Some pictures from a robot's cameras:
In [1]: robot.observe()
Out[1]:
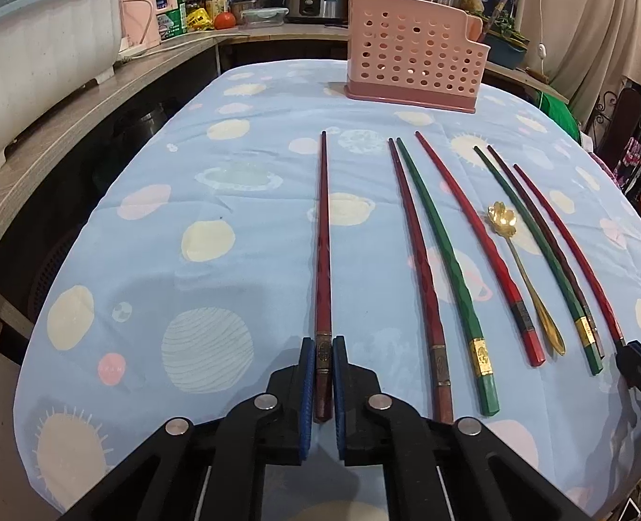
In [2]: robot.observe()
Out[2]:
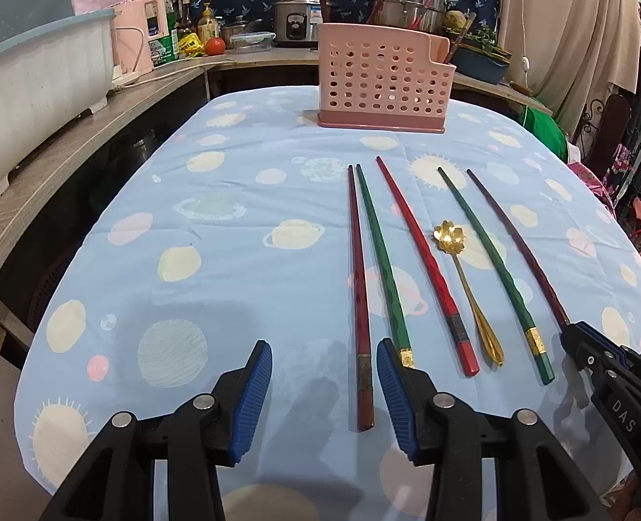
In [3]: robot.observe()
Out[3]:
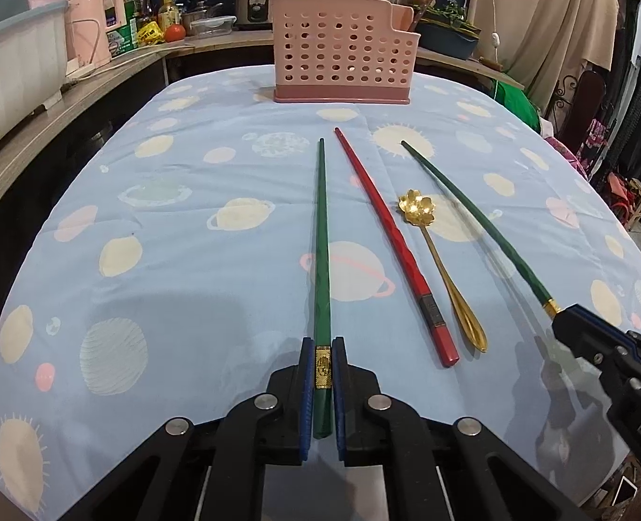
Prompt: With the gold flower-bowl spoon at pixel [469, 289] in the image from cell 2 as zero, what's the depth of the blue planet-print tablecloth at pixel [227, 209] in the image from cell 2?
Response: ~5.5 cm.

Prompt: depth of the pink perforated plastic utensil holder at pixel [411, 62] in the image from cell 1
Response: ~28.2 cm.

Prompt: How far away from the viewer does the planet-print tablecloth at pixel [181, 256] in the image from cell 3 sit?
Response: ~16.2 cm.

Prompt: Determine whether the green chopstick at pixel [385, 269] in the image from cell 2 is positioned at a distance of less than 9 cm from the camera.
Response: No.

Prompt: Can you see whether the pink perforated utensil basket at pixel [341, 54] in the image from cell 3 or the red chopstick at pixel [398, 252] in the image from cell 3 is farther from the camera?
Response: The pink perforated utensil basket.

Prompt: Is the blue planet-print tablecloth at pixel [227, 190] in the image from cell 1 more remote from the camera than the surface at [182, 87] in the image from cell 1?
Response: No.

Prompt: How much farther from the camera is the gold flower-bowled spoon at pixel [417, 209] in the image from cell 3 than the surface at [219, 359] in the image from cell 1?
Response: 6.3 cm.

